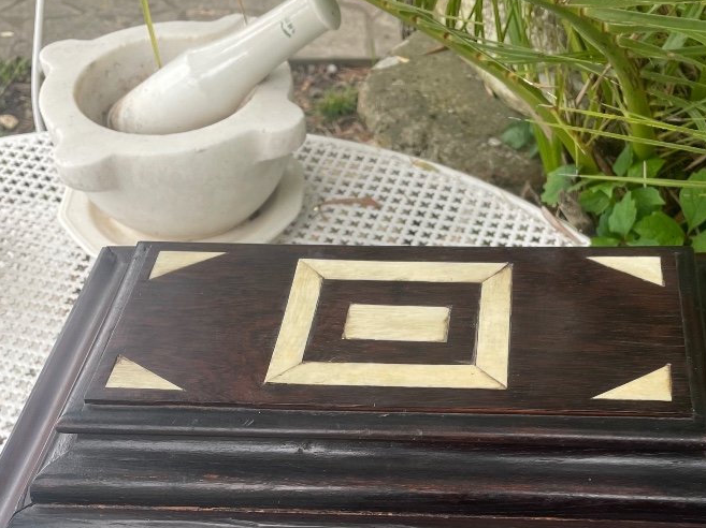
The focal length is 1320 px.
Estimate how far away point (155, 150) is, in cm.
79.5
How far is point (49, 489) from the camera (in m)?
0.627
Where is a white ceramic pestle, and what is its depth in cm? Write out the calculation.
Pixel: (226, 68)
Endpoints: (117, 130), (336, 1)
Apparent size = sqrt((336 - 117)^2 + (130 - 1)^2) = 254 px
Real size: about 15.8 cm
Depth = focal length * real size / apparent size = 1320 * 15.8 / 254 = 82.1 cm
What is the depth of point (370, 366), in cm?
65.0
